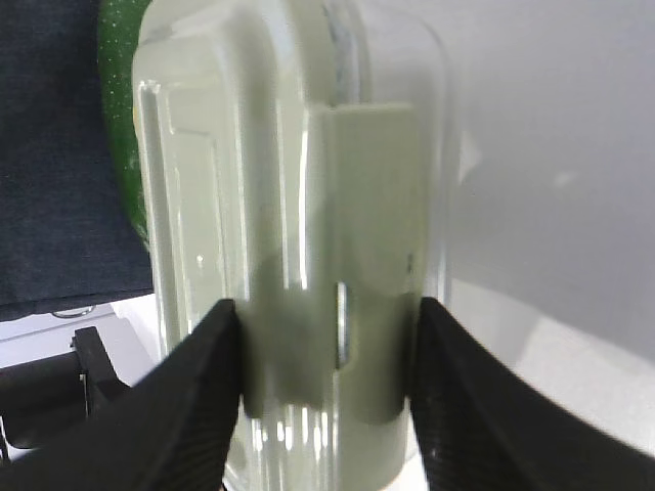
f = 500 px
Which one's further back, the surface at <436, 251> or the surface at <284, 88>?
the surface at <436, 251>
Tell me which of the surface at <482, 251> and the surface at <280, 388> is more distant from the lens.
the surface at <482, 251>
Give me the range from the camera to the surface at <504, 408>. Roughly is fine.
approx. 7 centimetres
